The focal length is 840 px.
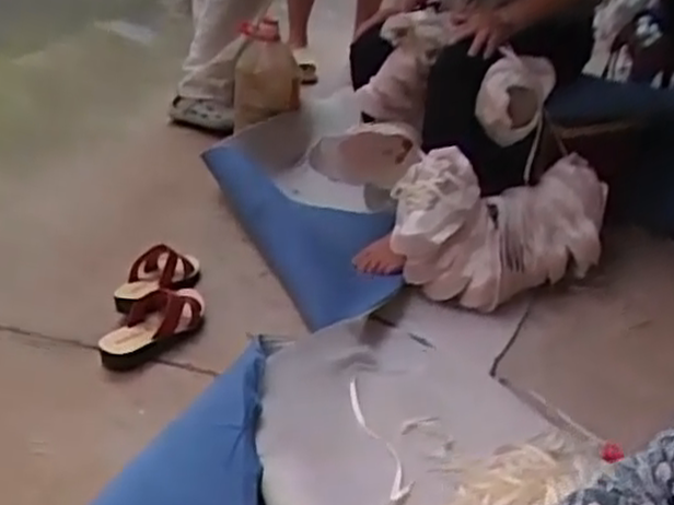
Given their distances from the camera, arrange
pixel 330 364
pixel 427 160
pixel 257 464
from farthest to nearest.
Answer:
pixel 427 160 → pixel 330 364 → pixel 257 464

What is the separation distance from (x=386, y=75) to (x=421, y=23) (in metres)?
0.125

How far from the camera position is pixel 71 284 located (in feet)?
4.722

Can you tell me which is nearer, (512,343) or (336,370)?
(336,370)

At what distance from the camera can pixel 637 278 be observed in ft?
5.549

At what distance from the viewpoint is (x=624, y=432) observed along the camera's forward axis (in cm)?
143.1

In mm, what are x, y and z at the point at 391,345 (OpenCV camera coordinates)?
(91, 158, 1423)

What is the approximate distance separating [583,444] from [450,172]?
0.570 metres

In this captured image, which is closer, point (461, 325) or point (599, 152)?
point (461, 325)

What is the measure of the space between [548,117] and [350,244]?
48.3 cm

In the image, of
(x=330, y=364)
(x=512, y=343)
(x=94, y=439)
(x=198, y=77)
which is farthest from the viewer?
(x=198, y=77)

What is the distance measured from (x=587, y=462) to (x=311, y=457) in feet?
1.231

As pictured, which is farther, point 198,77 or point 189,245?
point 198,77

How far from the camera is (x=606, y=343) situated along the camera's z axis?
1540mm

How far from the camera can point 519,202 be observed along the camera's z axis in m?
1.658

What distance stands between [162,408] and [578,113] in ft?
3.327

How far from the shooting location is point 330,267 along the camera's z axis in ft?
5.850

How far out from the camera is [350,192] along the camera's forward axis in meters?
1.997

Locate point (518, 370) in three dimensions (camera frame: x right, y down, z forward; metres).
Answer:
(0.302, 0.196, 1.419)

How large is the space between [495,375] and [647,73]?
1325mm

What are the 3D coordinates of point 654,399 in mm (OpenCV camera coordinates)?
(553, 257, 1494)

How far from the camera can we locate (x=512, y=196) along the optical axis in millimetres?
1672

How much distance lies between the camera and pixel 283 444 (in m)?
1.108
